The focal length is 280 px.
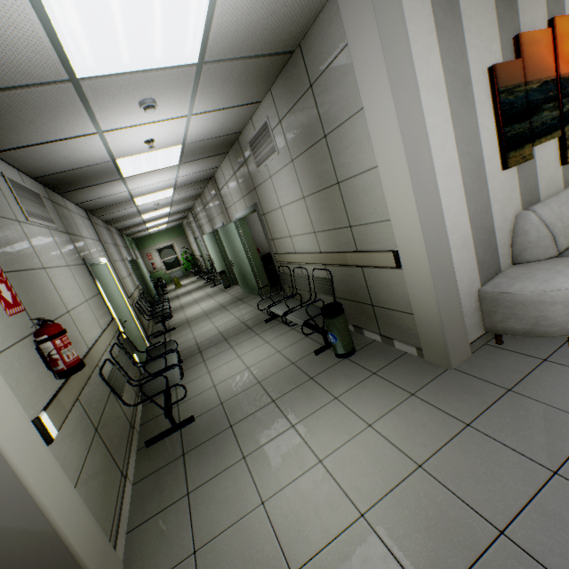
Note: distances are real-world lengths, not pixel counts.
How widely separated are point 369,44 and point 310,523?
3319mm

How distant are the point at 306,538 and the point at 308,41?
392cm

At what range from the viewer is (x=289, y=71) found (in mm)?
3061

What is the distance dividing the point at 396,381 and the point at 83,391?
2869 millimetres

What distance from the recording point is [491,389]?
2.29 m

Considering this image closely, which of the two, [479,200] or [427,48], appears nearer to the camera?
[427,48]

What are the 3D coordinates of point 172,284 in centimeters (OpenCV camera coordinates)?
(-711, -3, 1798)

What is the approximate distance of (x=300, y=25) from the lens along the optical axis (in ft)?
8.06

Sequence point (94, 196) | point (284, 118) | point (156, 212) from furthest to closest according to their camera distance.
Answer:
1. point (156, 212)
2. point (94, 196)
3. point (284, 118)

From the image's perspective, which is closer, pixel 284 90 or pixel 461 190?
pixel 461 190

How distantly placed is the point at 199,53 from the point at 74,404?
3.00m

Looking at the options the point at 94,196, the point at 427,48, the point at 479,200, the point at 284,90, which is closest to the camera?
the point at 427,48

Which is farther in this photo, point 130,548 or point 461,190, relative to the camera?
point 461,190

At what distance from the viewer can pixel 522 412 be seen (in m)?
2.03

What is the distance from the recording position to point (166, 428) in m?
3.28

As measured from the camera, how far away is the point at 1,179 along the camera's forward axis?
278cm

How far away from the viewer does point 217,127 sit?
411cm

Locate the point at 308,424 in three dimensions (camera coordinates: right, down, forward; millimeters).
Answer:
(223, 1278, 2596)

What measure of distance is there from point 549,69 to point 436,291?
8.22 ft

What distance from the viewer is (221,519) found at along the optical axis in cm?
201

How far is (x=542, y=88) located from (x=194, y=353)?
579 centimetres

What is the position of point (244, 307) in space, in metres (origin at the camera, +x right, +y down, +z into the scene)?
(-0.99, 0.57, 7.11)

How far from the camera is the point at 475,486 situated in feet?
5.51
